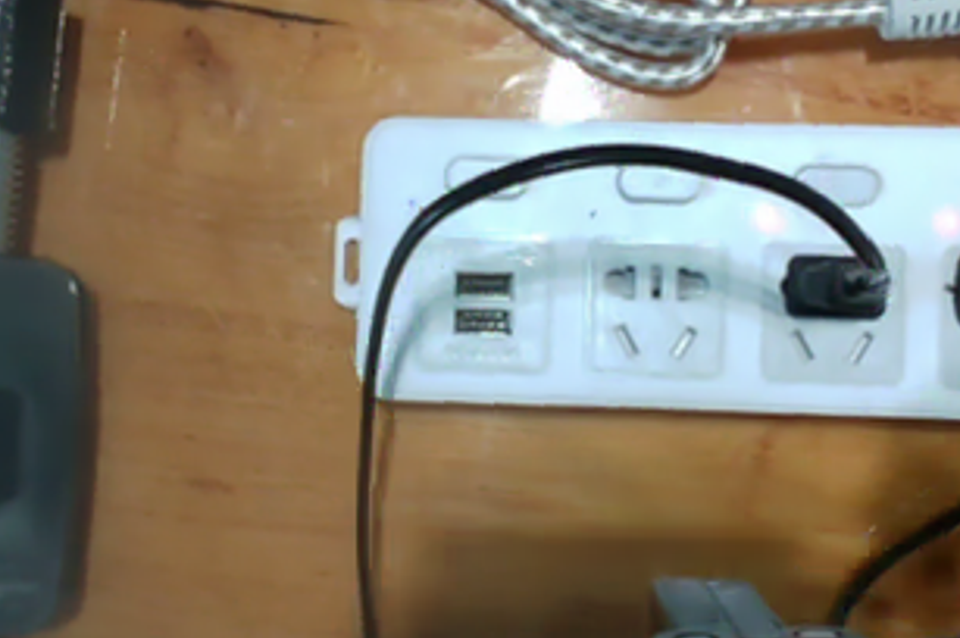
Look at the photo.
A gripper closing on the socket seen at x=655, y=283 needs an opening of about 32 mm.
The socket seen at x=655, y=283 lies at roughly 344 mm from the camera.
